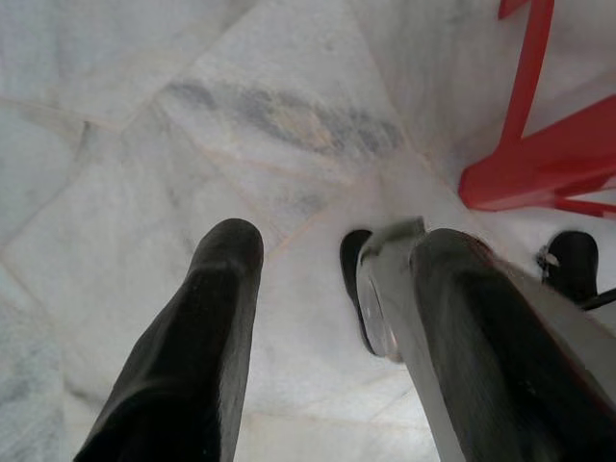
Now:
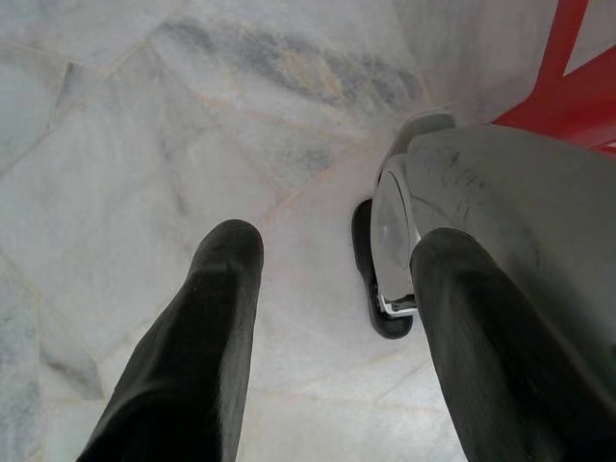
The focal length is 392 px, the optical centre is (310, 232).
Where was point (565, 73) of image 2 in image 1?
[523, 135]
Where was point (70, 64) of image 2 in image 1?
[87, 123]
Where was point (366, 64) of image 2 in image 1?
[352, 116]
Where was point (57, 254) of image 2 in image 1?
[78, 293]
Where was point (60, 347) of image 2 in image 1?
[82, 377]
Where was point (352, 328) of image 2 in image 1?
[347, 355]
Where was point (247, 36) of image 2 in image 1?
[245, 93]
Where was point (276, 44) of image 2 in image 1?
[271, 100]
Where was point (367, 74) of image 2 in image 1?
[353, 125]
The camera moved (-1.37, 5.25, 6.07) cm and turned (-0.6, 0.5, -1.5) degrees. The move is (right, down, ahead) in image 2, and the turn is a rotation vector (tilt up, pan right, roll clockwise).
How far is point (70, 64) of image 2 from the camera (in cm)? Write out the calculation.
Same point in image 1: (87, 123)
Lens distortion: small
With the camera's turn undone = (87, 123) rotated by (0.6, -0.5, 1.5) degrees = (85, 112)
Disparity in y = 112 - 64 = 48 px
Pixels from centre = 112 - 232 = -120 px
Depth = (focal length × move down - pixels from centre × move ahead) / disparity = (392 × 5.25 - (-120) × 6.07) / 48 = (2058 - (-728.4)) / 48 = 2786.4 / 48 = 58.1 cm
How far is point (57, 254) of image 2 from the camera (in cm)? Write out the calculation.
Same point in image 1: (78, 293)
Lens distortion: small
With the camera's turn undone = (78, 293) rotated by (0.6, -0.5, 1.5) degrees = (72, 283)
Disparity in y = 283 - 254 = 29 px
Pixels from centre = 283 - 232 = 51 px
Depth = (focal length × move down - pixels from centre × move ahead) / disparity = (392 × 5.25 - 51 × 6.07) / 29 = (2058 - 309.57) / 29 = 1748.43 / 29 = 60.3 cm
